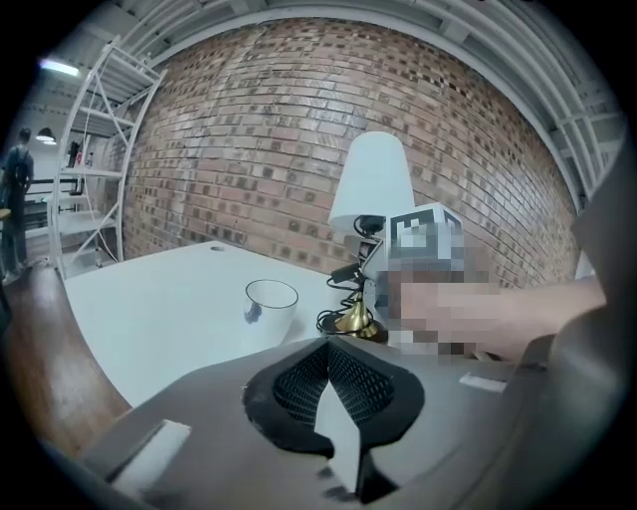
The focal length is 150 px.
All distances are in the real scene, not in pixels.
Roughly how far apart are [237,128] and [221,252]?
0.57 meters

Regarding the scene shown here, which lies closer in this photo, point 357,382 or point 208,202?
point 357,382

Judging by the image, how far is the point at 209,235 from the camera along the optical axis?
0.63 metres

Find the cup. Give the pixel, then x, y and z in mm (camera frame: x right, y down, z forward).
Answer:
[270, 308], at (-64, 64, 173)

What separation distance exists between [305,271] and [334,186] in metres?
0.35

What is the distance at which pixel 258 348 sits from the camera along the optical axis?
204mm

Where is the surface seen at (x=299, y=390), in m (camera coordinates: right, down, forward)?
(-0.013, 0.079, 0.069)

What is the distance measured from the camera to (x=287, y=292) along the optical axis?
235mm

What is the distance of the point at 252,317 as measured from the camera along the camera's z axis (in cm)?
17.7

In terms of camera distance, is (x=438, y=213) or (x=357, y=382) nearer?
(x=357, y=382)

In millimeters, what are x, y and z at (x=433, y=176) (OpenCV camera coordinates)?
(473, -338, 506)

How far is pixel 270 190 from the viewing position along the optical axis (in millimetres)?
569

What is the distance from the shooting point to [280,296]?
236mm

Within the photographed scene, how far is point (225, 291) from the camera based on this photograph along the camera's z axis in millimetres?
312

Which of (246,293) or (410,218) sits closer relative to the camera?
(410,218)

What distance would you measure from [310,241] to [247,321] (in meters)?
0.45

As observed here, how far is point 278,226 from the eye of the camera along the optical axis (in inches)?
23.55

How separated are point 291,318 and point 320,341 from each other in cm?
11.8
